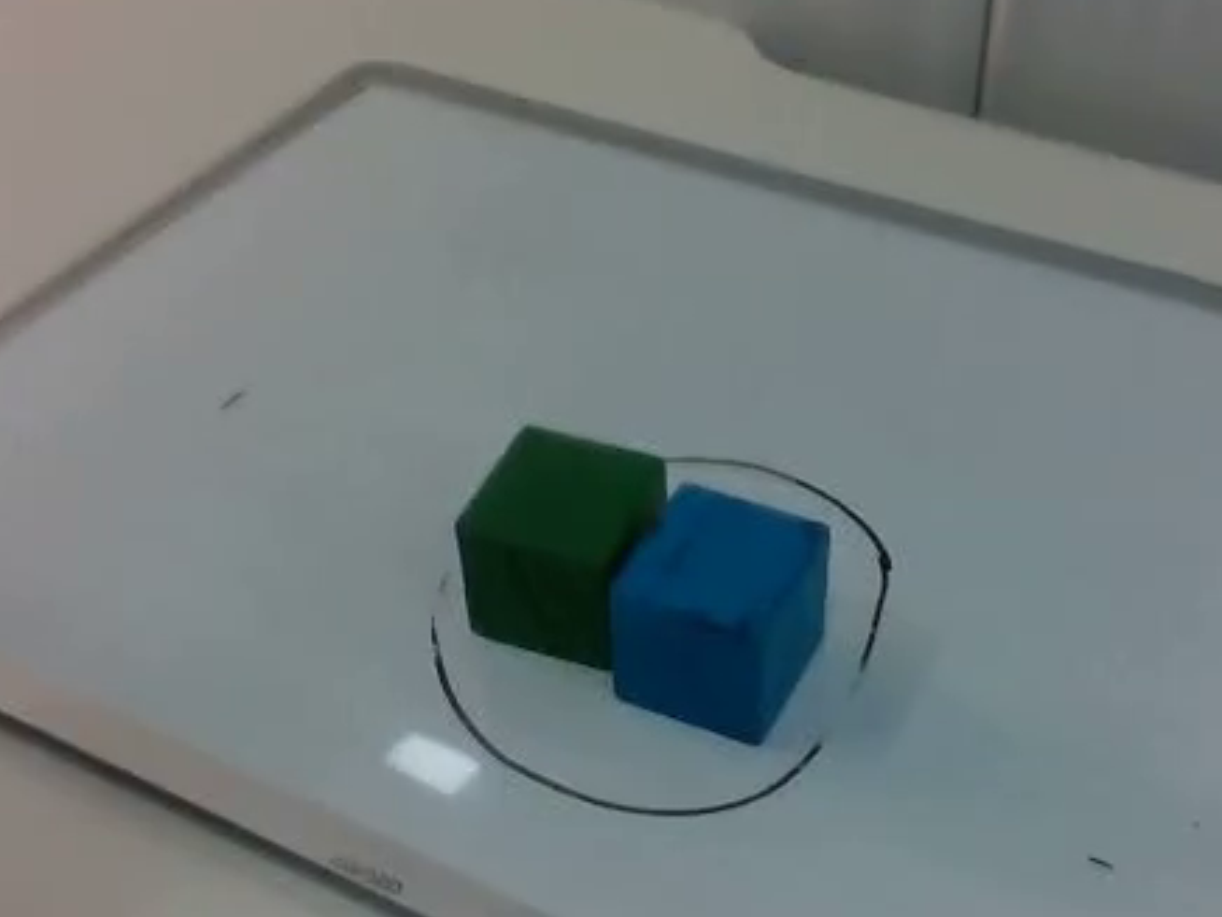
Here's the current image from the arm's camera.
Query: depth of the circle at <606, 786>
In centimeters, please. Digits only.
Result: 49
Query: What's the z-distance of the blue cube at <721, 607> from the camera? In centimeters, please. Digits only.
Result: 47
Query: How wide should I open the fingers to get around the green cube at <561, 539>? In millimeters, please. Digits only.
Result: 50
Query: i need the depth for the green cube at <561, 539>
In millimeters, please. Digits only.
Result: 488
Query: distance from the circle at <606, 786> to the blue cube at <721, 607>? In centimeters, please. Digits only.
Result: 6
